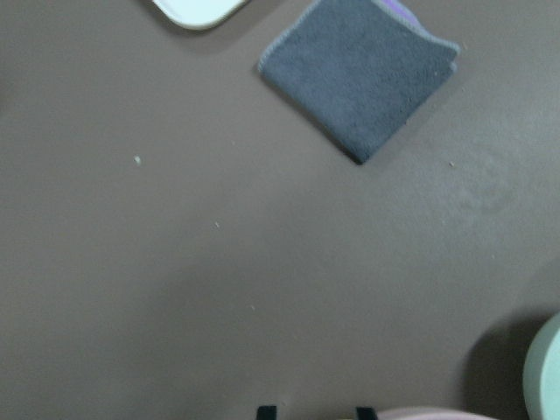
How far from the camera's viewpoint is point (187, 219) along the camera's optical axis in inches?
12.70

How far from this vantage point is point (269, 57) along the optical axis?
33.1cm

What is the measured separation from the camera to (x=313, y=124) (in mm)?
338

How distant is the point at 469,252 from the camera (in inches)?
12.66

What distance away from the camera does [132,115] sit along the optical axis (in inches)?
13.25

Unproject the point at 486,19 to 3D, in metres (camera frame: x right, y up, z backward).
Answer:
(0.181, 0.167, -0.357)

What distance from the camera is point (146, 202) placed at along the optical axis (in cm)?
32.4

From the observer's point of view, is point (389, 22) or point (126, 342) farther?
point (389, 22)

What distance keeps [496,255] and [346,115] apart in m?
0.16

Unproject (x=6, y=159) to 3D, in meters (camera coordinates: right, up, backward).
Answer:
(-0.224, 0.040, -0.328)

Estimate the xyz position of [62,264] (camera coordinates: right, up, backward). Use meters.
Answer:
(-0.170, -0.044, -0.315)

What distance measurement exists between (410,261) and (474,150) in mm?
109

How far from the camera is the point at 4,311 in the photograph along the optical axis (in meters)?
0.31

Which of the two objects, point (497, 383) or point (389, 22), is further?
point (389, 22)

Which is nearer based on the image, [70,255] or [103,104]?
[70,255]

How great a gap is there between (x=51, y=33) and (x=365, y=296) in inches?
13.57

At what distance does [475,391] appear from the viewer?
303mm

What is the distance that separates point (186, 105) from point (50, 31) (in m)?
0.14

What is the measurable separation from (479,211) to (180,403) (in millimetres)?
276

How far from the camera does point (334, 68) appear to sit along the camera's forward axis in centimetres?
33.5

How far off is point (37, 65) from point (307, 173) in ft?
0.81
